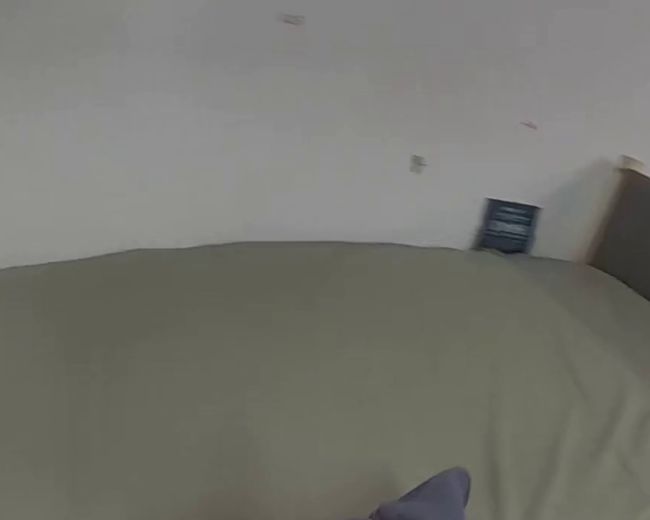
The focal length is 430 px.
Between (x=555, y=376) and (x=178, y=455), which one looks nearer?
(x=178, y=455)

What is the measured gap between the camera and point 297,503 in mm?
359

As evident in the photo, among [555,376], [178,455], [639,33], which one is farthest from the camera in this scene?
[639,33]

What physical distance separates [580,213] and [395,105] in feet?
2.140

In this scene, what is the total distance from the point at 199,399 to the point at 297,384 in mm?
123

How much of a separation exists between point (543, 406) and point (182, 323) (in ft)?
1.767

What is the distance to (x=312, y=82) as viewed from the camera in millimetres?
872

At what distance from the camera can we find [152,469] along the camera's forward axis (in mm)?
385

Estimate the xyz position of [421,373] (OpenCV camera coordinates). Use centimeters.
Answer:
(13.0, 15.4, 55.6)

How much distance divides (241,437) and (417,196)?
749 mm

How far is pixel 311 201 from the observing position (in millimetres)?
978

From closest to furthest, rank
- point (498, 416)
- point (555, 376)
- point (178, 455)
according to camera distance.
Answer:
1. point (178, 455)
2. point (498, 416)
3. point (555, 376)

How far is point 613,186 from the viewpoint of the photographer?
1.025 m

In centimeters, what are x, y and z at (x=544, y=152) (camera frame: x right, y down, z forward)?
(55.0, -31.6, 102.7)

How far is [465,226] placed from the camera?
1081 millimetres

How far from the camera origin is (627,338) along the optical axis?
68.5 cm

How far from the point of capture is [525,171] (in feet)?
3.414

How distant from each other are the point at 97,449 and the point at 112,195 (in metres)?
0.609

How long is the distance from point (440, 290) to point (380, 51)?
0.524 metres

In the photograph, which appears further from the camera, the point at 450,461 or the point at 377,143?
the point at 377,143

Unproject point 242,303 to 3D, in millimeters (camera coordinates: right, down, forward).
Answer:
(-134, 65, 697)

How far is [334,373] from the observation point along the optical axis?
1.789ft

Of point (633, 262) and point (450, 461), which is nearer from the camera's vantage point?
point (450, 461)
